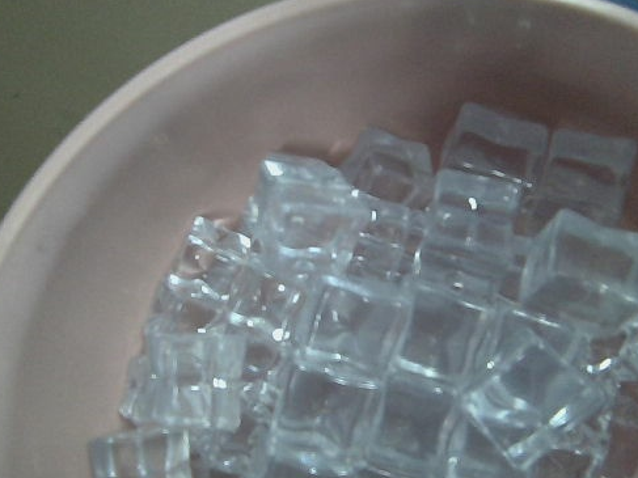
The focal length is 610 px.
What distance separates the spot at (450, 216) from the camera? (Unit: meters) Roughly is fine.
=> 0.16 m
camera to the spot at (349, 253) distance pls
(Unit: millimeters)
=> 159 mm
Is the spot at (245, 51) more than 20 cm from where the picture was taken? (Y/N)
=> N
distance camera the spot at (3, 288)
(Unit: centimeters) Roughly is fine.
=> 12 cm
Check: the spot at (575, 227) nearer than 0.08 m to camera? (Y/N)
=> N
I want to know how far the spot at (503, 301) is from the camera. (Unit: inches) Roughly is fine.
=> 6 in
